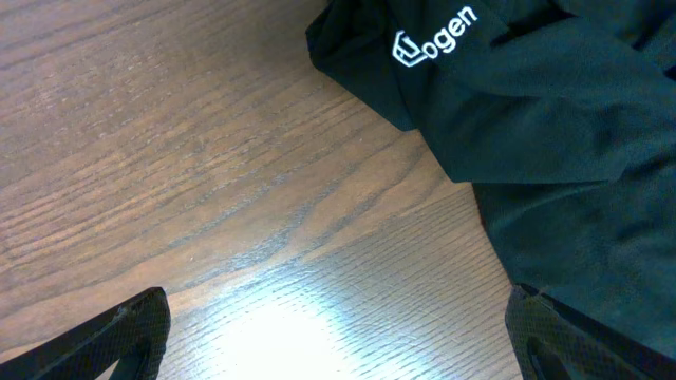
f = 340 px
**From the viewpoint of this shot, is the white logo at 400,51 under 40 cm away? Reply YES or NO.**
YES

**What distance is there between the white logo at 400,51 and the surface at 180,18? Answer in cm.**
14.6 cm

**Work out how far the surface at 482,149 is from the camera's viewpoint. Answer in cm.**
21.1 cm

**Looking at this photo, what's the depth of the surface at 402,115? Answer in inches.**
8.8 in

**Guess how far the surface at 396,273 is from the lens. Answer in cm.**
24.4 cm

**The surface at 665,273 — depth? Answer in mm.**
241 mm

